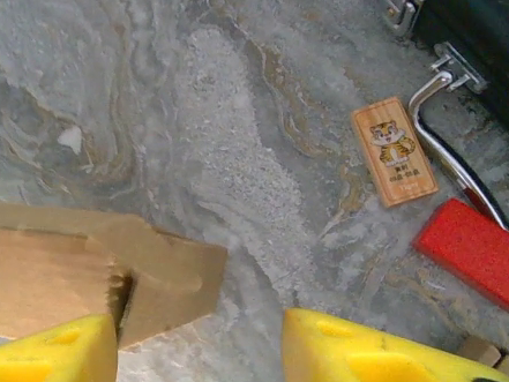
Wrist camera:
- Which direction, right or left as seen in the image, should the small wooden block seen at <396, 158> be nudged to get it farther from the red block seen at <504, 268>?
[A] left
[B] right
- A
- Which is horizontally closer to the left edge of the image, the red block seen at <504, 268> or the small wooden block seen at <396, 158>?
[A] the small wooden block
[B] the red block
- A
